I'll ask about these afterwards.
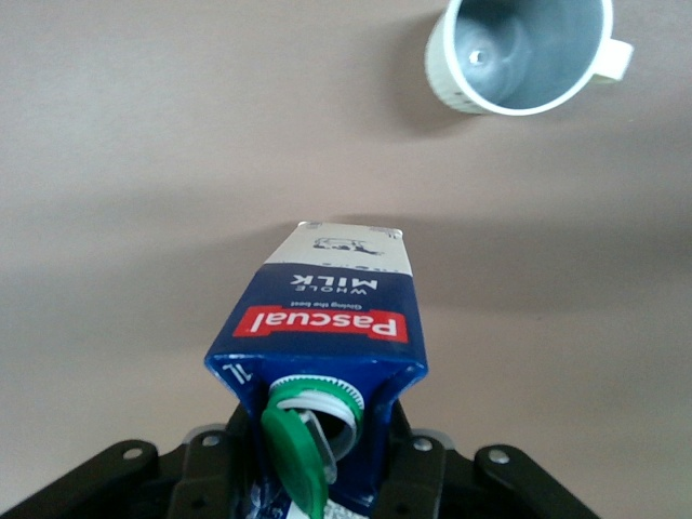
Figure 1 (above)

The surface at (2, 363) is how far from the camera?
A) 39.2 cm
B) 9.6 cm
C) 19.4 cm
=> A) 39.2 cm
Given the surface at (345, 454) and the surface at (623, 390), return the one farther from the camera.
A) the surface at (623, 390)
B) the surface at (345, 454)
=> A) the surface at (623, 390)
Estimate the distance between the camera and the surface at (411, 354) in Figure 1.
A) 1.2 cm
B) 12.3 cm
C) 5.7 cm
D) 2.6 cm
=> B) 12.3 cm
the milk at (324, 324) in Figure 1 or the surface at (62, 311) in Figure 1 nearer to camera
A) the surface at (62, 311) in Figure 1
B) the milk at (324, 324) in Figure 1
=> B) the milk at (324, 324) in Figure 1
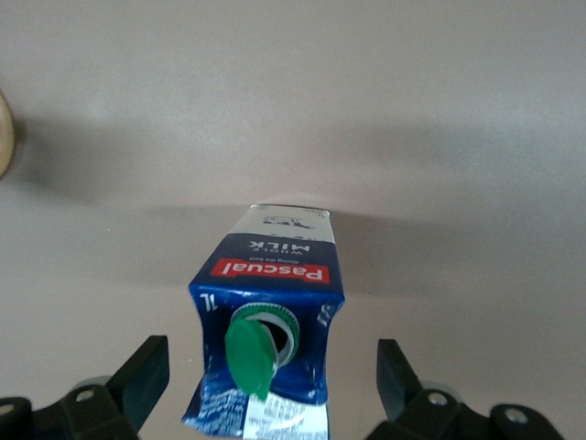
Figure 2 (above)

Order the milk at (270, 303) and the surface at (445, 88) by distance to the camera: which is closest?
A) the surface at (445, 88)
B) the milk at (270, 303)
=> B) the milk at (270, 303)
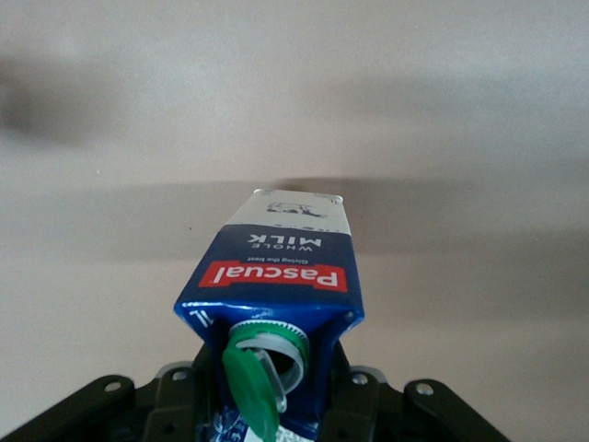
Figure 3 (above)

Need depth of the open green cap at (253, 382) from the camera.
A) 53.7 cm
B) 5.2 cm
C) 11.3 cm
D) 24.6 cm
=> C) 11.3 cm
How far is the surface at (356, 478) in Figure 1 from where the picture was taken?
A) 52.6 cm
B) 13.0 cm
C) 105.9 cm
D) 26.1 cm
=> B) 13.0 cm
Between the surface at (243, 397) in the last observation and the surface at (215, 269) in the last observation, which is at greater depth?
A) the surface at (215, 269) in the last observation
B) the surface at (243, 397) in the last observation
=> A) the surface at (215, 269) in the last observation
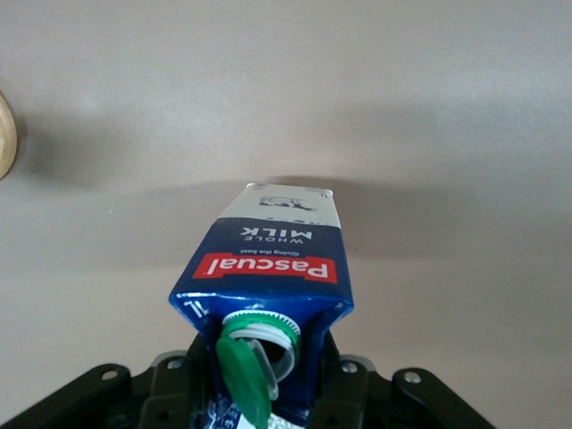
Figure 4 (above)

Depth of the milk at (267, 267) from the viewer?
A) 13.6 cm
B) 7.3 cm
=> A) 13.6 cm
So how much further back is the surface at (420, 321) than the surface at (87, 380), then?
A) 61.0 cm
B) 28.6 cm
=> B) 28.6 cm
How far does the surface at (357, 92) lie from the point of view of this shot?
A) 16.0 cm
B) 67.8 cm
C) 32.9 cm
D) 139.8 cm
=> C) 32.9 cm
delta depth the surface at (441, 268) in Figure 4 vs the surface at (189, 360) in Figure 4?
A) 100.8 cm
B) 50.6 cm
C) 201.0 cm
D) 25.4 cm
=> D) 25.4 cm
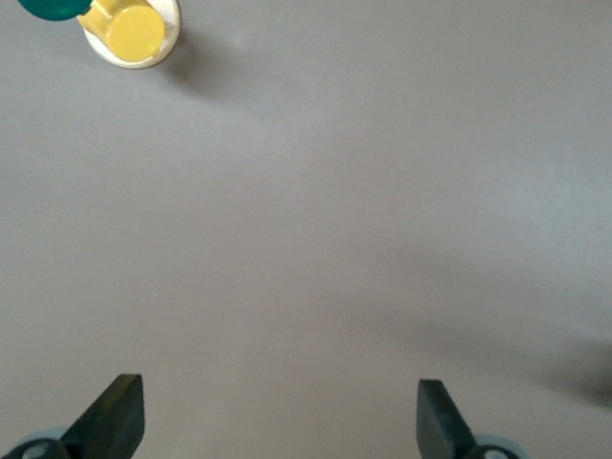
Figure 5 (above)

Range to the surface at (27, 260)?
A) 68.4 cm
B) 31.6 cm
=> A) 68.4 cm
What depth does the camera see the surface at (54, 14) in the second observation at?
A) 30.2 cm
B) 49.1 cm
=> A) 30.2 cm
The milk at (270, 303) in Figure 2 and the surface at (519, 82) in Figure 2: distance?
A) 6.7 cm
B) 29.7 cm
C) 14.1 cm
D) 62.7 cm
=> B) 29.7 cm
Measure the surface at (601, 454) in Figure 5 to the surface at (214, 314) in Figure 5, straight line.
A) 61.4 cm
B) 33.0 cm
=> A) 61.4 cm
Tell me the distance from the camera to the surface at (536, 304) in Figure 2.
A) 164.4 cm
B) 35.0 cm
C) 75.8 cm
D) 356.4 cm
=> B) 35.0 cm
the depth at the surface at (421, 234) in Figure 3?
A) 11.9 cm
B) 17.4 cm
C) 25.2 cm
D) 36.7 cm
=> D) 36.7 cm
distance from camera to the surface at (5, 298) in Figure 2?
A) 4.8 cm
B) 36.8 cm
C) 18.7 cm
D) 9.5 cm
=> B) 36.8 cm
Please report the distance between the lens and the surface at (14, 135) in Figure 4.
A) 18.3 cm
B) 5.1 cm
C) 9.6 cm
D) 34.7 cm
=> D) 34.7 cm
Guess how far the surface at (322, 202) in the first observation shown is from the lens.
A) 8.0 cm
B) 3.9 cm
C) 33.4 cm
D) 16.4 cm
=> C) 33.4 cm
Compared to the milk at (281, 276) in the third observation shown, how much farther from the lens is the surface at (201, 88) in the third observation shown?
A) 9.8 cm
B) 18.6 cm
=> B) 18.6 cm
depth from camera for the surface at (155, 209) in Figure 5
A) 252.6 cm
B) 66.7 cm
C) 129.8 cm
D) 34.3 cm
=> B) 66.7 cm
